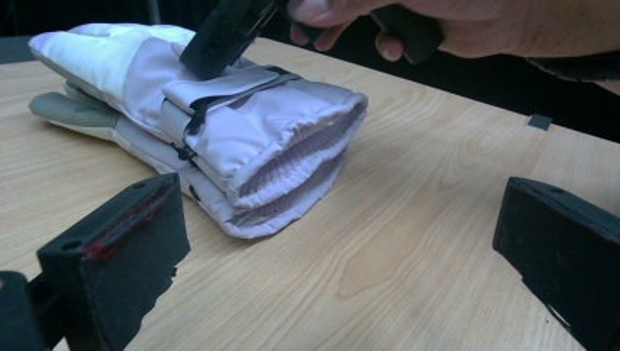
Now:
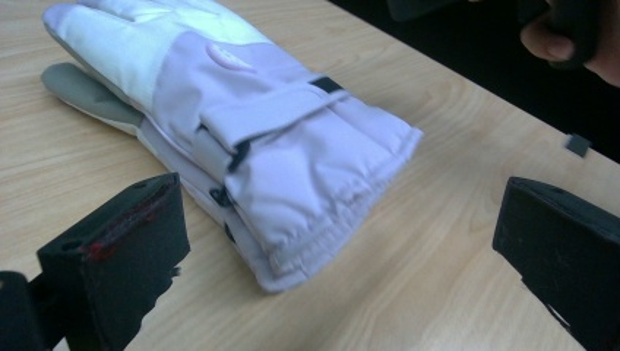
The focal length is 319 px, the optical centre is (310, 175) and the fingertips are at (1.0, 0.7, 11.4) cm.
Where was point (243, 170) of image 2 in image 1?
[202, 127]
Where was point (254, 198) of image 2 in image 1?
[209, 141]
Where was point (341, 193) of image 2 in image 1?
[286, 125]
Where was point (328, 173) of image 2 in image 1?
[276, 118]
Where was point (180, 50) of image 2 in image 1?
[148, 50]
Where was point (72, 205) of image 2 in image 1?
[48, 196]
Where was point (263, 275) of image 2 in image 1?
[225, 215]
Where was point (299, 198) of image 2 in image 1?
[250, 136]
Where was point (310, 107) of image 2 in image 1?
[262, 81]
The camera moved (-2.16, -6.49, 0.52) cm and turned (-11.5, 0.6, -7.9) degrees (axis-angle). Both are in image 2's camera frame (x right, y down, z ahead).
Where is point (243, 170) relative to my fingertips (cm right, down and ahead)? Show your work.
Match in image 1: (202, 127)
Lens distortion: small
Corrected for the turn = (202, 127) rotated by (11.5, -0.6, 7.9) degrees = (205, 42)
Disparity in y = 42 − 170 = -128 px
Pixels from centre = 42 − 175 = -133 px
Depth = (focal length × move down − pixels from centre × move ahead) / disparity = (319 × (-6.49) − (-133) × 0.52) / (-128) = (-2070.31 − (-69.16)) / (-128) = -2001.15 / (-128) = 15.6 cm
Right of the camera = (x − centre x) × depth / focal length = (243 − 310) × 15.6 / 319 = -3.3 cm
Down from the camera = (y − centre y) × depth / focal length = (170 − 175) × 15.6 / 319 = -0.2 cm
From the fingertips = (right, down, depth) − fingertips = (-3.3, -0.2, 15.6) − (1.0, 0.7, 11.4) = (-4.3, -0.9, 4.2) cm
Would closing now pinch that exact spot? no
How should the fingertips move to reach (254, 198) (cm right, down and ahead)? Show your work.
Match in image 1: (209, 141)
Lens distortion: small
Corrected for the turn = (209, 141) rotated by (11.5, -0.6, 7.9) degrees = (211, 59)
Disparity in y = 59 − 198 = -139 px
Pixels from centre = 59 − 175 = -116 px
Depth = (focal length × move down − pixels from centre × move ahead) / disparity = (319 × (-6.49) − (-116) × 0.52) / (-139) = (-2070.31 − (-60.32)) / (-139) = -2009.99 / (-139) = 14.5 cm
Right of the camera = (x − centre x) × depth / focal length = (254 − 310) × 14.5 / 319 = -2.5 cm
Down from the camera = (y − centre y) × depth / focal length = (198 − 175) × 14.5 / 319 = 1.0 cm
From the fingertips = (right, down, depth) − fingertips = (-2.5, 1.0, 14.5) − (1.0, 0.7, 11.4) = (-3.5, 0.3, 3.1) cm
Would closing now pinch that exact spot? no
